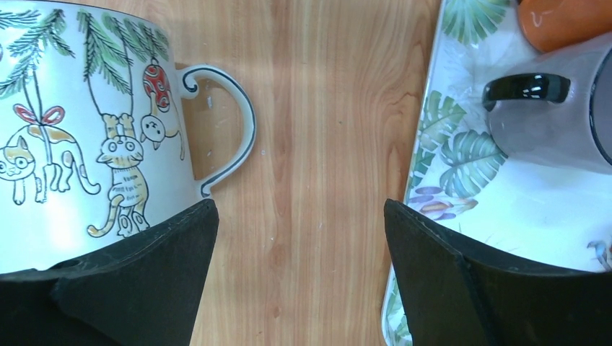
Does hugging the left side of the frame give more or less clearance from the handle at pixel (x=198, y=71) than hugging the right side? Less.
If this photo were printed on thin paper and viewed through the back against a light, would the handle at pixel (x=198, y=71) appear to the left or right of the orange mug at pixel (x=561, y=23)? Right.
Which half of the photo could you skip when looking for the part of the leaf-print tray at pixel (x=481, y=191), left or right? Left.
